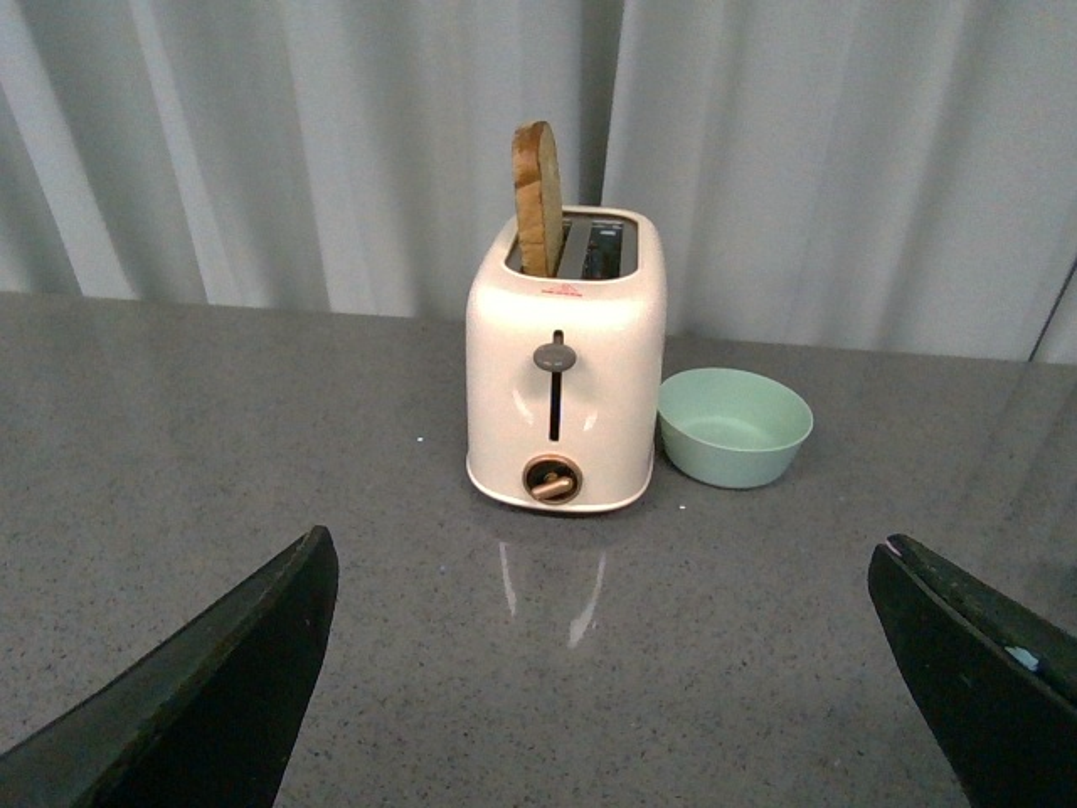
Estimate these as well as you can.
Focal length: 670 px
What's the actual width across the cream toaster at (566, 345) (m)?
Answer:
Somewhere near 0.118 m.
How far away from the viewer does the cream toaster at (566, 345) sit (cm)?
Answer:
About 37.6 cm.
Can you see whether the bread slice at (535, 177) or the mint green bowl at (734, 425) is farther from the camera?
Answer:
The mint green bowl lies farther out.
